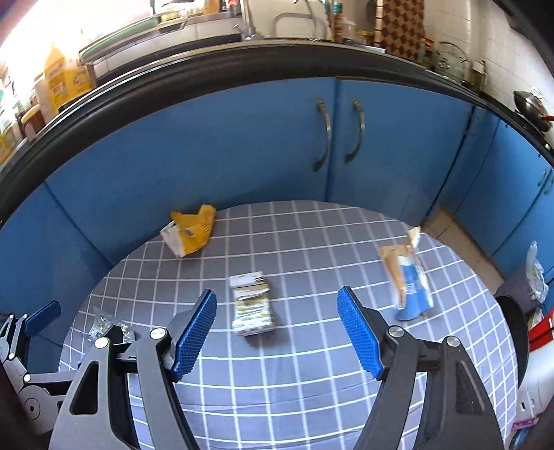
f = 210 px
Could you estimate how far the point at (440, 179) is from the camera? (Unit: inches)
I'd estimate 26.0 in.
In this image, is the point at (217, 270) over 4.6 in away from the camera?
yes
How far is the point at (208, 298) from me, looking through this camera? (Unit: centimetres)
It's roughly 10.1 cm from the lens.
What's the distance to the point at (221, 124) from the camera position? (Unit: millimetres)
About 196 mm from the camera.
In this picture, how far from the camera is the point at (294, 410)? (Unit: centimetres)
It's roughly 12.4 cm from the lens.
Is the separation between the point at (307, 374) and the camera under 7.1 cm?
no
